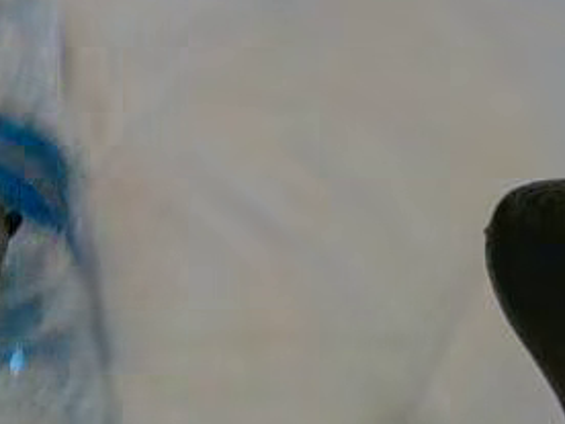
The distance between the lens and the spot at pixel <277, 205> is 24.4 centimeters.
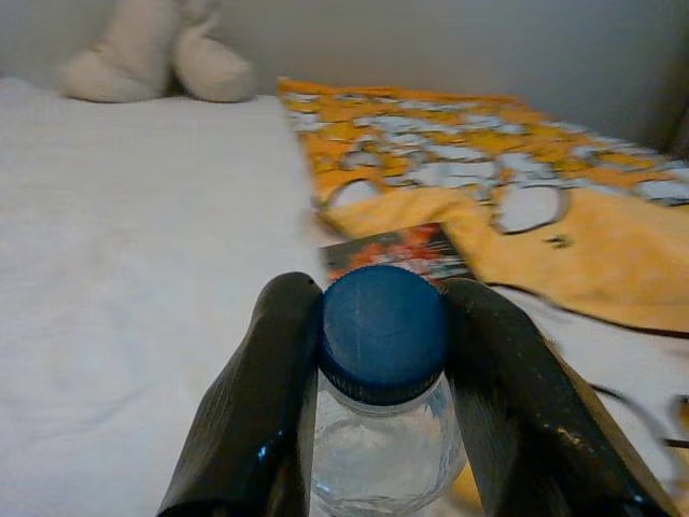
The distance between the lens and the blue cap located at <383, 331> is 8.5 centimeters.
